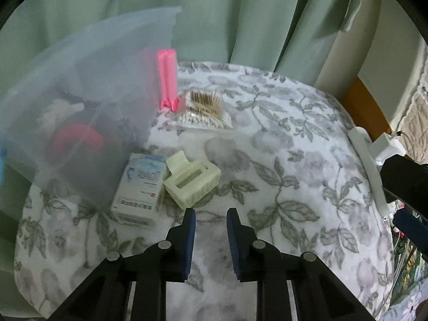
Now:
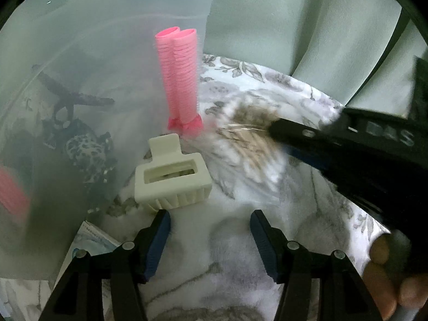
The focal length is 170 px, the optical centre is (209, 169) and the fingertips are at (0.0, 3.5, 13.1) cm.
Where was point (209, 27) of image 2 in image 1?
[171, 43]
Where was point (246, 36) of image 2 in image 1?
[192, 43]
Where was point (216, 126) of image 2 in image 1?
[188, 104]
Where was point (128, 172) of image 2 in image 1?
[146, 133]
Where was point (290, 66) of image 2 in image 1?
[226, 56]
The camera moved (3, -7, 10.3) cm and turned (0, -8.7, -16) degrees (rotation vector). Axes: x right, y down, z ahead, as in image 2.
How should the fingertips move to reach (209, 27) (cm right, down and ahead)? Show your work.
In image 1: (171, 43)
Lens distortion: too large to triangulate
Depth by eye ≈ 19.7 cm
Right of the camera ≈ 0.0 cm
Down from the camera ≈ -22.5 cm
From the fingertips = (right, down, depth) - fingertips = (0.0, -22.5, 19.7) - (0.0, 3.5, 13.1) = (0.0, -26.0, 6.6) cm
Would the fingertips close on that exact spot? no
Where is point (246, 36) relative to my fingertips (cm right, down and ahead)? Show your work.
In image 1: (192, 43)
Lens distortion: too large to triangulate
Depth by eye ≈ 20.0 cm
Right of the camera ≈ 5.8 cm
Down from the camera ≈ -20.8 cm
From the fingertips = (right, down, depth) - fingertips = (5.8, -20.8, 20.0) - (0.0, 3.5, 13.1) = (5.8, -24.3, 6.9) cm
Would the fingertips close on that exact spot? no
